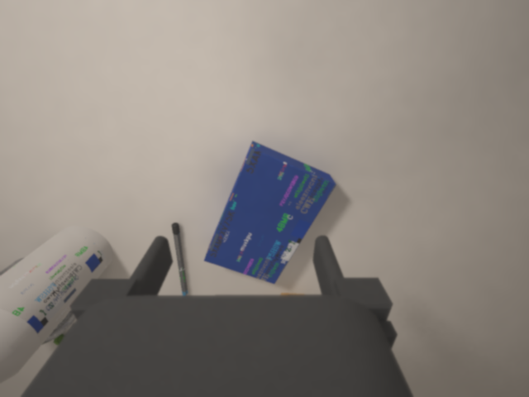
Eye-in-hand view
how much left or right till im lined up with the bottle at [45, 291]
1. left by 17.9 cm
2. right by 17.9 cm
1
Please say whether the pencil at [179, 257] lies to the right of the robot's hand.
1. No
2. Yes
1
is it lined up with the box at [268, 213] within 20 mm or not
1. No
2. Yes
1
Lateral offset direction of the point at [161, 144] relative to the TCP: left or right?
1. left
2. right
1
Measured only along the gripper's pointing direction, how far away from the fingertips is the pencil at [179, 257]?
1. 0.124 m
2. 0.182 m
1
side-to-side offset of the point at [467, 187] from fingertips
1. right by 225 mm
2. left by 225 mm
1
